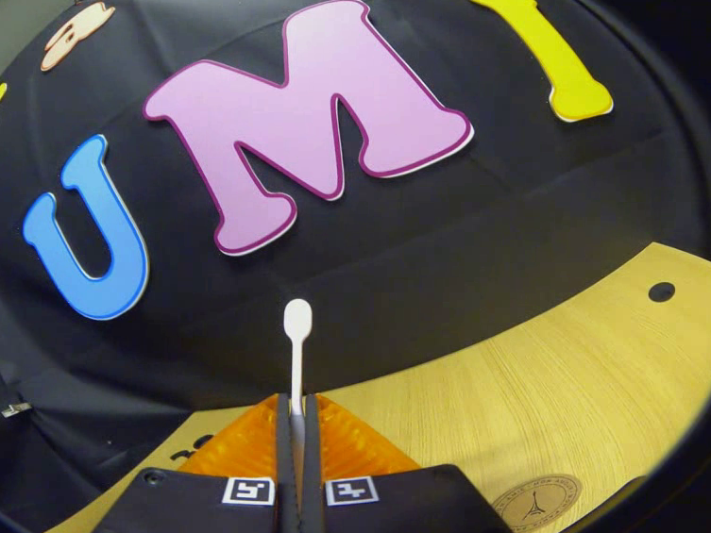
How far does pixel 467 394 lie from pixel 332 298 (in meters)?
0.239

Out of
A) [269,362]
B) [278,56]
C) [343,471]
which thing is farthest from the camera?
[269,362]

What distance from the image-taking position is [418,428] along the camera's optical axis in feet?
1.080

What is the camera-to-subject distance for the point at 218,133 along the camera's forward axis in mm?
307

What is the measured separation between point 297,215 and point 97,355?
20.77 inches

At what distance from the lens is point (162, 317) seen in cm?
39.8

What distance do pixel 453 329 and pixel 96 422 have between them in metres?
0.854

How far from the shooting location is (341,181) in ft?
1.112

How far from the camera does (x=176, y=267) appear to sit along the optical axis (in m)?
0.366

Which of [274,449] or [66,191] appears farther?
[66,191]

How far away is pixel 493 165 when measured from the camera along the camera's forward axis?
334 mm

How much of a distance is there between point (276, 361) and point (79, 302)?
38.2 cm

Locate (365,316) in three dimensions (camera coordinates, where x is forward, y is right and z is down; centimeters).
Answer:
(41.1, 1.6, 7.7)

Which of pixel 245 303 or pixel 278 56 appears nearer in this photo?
pixel 278 56

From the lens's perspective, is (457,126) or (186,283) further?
(186,283)

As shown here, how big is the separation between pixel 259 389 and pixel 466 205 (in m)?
0.462

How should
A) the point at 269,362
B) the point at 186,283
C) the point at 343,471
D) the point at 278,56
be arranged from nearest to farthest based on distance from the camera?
the point at 343,471 < the point at 278,56 < the point at 186,283 < the point at 269,362

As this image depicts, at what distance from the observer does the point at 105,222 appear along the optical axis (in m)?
0.329

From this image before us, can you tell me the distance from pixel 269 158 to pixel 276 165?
13mm

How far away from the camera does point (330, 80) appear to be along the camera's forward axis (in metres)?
0.294

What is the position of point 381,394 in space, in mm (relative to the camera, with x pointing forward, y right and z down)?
(429, 50, 221)

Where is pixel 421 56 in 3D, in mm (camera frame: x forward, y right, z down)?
(284, 103, -288)

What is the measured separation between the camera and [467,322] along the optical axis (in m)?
0.421
